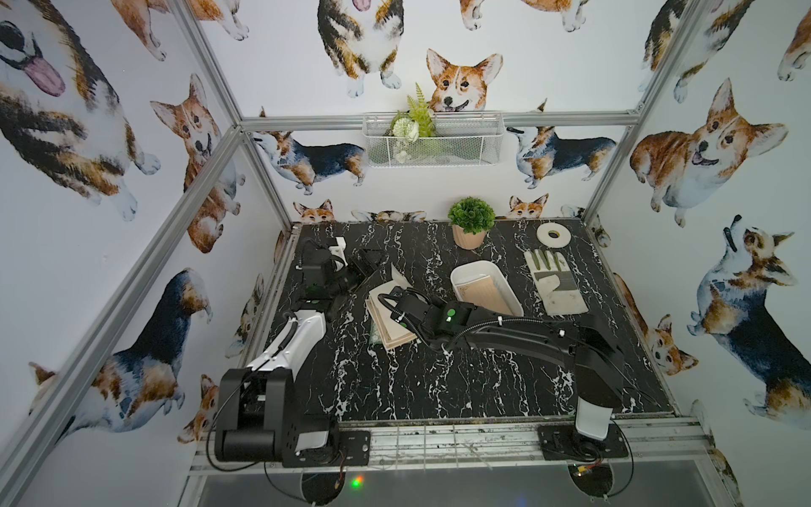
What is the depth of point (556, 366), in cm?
49.0
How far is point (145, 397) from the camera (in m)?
0.617
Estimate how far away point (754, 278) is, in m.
0.654
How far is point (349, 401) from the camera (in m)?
0.829
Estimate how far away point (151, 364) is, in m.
0.629
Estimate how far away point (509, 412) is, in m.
0.808
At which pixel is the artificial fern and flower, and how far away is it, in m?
(417, 122), 0.829 m
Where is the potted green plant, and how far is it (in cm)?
(471, 218), 101.3 cm
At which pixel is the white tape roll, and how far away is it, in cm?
(565, 237), 118.6 cm
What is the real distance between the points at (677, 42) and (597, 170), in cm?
40.1
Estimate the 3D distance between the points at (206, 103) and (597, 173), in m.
1.225
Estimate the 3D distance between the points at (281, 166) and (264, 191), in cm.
11.3
